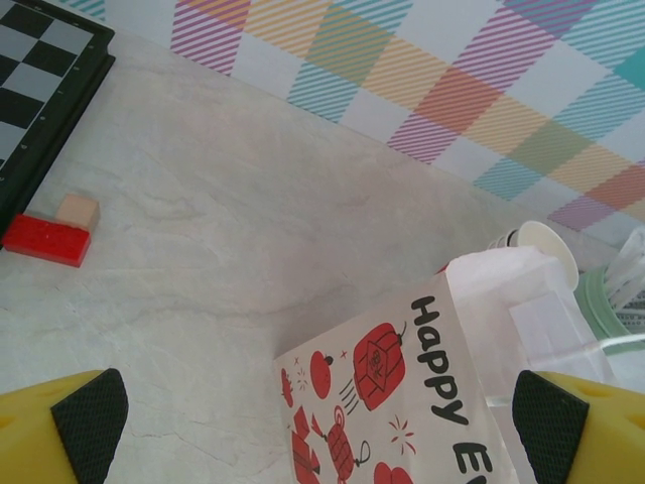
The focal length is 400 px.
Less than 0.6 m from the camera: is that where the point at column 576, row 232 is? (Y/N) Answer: N
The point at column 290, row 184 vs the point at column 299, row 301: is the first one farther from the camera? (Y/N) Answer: Y
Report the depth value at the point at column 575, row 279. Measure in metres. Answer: about 0.435 m
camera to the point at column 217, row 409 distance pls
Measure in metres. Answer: about 0.380 m
